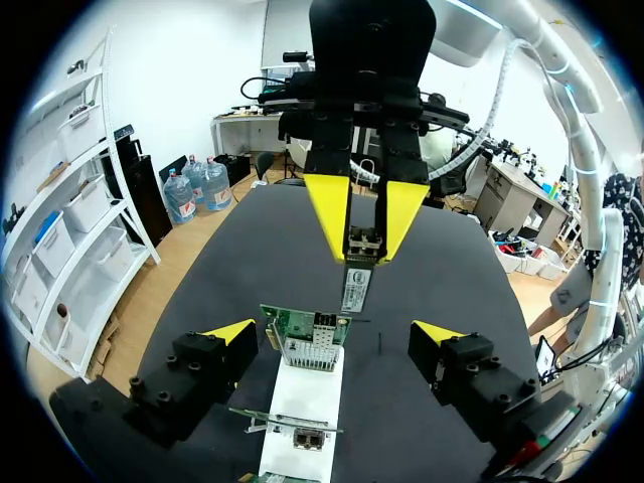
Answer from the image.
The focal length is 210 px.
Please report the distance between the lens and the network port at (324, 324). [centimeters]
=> 14.5
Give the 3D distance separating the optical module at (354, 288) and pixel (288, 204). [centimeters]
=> 41.7
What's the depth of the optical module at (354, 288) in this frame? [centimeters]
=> 12.9
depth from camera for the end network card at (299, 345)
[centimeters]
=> 17.2
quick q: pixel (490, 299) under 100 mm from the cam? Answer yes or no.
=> No
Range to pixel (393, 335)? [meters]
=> 0.281
